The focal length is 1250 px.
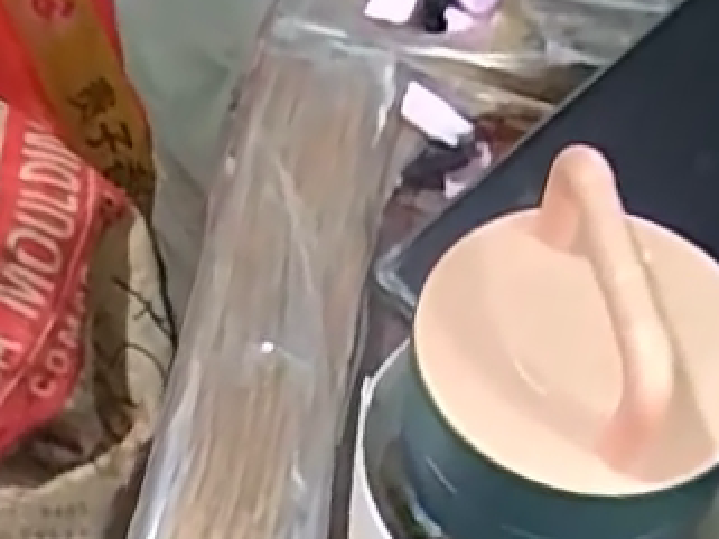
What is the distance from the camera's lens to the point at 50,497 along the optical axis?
83.9 cm

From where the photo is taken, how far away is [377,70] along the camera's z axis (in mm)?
394

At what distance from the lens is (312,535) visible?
0.959ft

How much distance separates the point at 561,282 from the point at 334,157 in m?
0.162

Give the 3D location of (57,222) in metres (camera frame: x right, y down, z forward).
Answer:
(-0.195, -0.030, 0.800)

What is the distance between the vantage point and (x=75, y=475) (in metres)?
0.838

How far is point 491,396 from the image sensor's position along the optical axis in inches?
8.22

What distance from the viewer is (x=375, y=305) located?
1.132ft

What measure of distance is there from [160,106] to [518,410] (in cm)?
52.1

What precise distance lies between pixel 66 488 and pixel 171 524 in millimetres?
573

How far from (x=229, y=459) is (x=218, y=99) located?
36.0 centimetres

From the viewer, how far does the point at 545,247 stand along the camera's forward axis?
22.9 centimetres

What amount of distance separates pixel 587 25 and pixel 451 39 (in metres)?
0.044

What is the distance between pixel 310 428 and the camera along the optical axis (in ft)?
1.019

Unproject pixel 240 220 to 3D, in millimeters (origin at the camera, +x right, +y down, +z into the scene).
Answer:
(-34, -14, 354)

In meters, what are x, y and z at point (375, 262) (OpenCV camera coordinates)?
(0.004, -0.002, 0.347)

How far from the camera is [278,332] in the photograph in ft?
1.075

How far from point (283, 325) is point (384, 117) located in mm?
88
